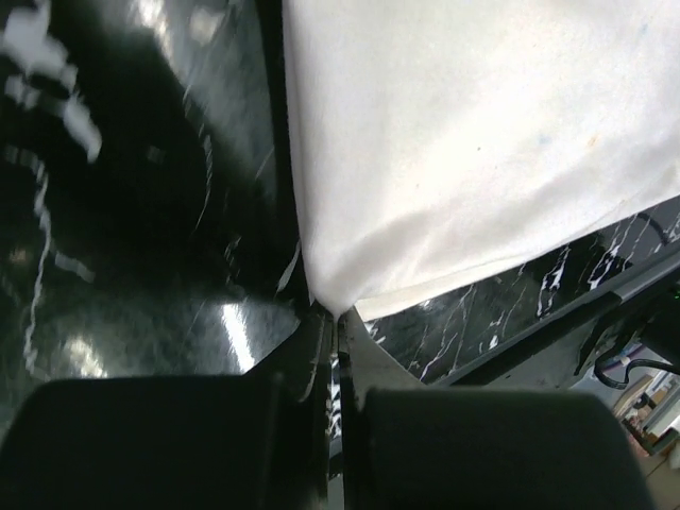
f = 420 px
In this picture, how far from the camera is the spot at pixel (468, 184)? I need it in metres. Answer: About 0.151 metres.
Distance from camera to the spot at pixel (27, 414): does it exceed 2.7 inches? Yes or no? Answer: No.
